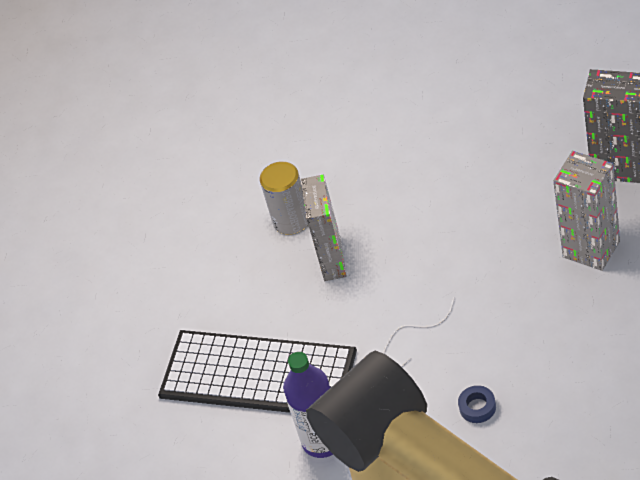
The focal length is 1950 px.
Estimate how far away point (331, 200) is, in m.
3.338
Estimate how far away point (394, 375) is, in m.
2.427
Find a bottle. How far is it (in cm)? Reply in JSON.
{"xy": [301, 396], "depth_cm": 289.5}
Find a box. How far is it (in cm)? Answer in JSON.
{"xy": [587, 210], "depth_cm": 303.8}
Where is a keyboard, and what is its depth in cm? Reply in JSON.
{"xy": [243, 369], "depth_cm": 312.6}
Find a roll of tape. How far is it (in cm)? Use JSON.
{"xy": [477, 413], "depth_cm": 299.4}
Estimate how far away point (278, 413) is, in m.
3.082
